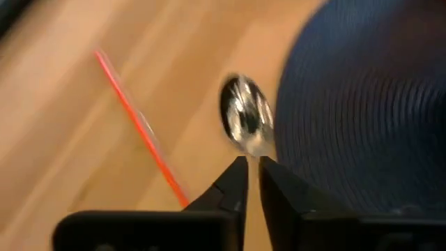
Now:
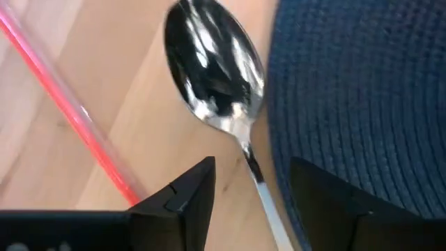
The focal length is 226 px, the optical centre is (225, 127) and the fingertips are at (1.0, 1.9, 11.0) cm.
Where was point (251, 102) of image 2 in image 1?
[266, 131]
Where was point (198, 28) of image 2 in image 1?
[241, 92]
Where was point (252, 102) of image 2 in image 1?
[267, 131]
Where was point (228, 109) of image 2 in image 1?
[251, 138]
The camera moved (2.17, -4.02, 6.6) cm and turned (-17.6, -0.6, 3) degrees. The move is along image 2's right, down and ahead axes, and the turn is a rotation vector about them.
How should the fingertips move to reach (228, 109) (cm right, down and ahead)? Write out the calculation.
In image 1: (251, 138)
Lens distortion: small
Without the rotation = (251, 138) rotated by (17.6, 0.6, -3) degrees = (253, 66)
Shift in y = 66 - 109 = -43 px
Pixels from centre = 66 - 127 = -61 px
Depth = (focal length · move down - pixels from centre · move ahead) / shift = (226 · (-4.02) - (-61) · 6.6) / (-43) = (-908.52 - (-402.6)) / (-43) = -505.92 / (-43) = 11.8 cm
Right of the camera = (x - centre x) · depth / focal length = (228 - 225) · 11.8 / 226 = 0.2 cm
Down from the camera = (y - centre y) · depth / focal length = (109 - 127) · 11.8 / 226 = -0.9 cm
From the fingertips = (right, down, depth) - fingertips = (0.2, -0.9, 11.8) - (1.0, 1.9, 11.0) = (-0.8, -2.8, 0.8) cm
Between the fingers? no
